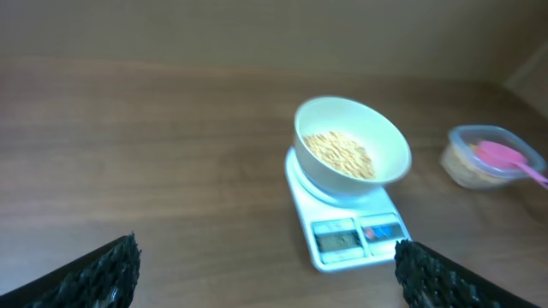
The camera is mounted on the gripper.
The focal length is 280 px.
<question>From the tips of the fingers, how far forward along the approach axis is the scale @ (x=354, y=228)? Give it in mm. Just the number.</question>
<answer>227</answer>
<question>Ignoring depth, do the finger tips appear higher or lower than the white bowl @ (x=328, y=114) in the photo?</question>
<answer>lower</answer>
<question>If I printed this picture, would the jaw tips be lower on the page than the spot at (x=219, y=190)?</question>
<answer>yes</answer>
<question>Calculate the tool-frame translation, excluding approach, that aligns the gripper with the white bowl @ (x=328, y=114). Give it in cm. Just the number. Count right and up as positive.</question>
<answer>[8.6, -6.7]</answer>
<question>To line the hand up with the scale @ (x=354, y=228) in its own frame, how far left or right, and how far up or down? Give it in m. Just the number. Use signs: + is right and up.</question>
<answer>[0.110, -0.186]</answer>
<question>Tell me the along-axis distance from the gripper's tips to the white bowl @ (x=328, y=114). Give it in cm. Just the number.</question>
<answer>36.2</answer>
